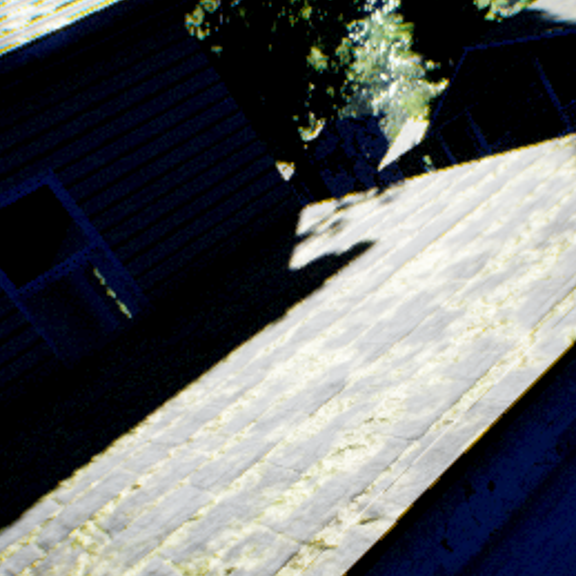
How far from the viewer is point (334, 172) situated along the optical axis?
65.6 metres

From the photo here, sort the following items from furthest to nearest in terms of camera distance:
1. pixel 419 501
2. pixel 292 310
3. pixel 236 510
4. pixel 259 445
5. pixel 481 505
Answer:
pixel 292 310 > pixel 259 445 > pixel 236 510 > pixel 481 505 > pixel 419 501

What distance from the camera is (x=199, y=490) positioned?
303 cm

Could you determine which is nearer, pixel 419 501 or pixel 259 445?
pixel 419 501

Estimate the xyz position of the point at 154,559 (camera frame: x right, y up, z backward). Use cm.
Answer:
(-52, -106, -266)

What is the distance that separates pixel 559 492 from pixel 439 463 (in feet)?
2.20

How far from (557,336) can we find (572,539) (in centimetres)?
80

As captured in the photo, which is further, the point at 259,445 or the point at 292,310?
the point at 292,310

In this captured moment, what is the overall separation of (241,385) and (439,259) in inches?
54.0

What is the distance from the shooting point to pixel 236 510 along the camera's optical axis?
2.69 meters

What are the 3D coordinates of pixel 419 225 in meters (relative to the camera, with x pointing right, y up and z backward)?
(0.93, 0.40, -5.14)

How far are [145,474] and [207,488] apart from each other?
0.62 meters

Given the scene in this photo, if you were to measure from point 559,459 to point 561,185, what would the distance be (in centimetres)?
223

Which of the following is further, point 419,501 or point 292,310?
point 292,310

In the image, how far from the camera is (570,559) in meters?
2.55

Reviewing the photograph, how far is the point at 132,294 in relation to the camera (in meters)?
7.29

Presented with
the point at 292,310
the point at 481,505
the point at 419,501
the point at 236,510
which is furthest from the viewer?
the point at 292,310

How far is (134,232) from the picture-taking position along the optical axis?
741 cm

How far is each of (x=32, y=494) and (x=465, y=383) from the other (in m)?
2.74

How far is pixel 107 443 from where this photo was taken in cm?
427

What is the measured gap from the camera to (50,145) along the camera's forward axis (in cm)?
728

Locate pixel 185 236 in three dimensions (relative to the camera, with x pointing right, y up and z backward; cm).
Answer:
(-101, 45, -762)

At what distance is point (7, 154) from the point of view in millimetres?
7104
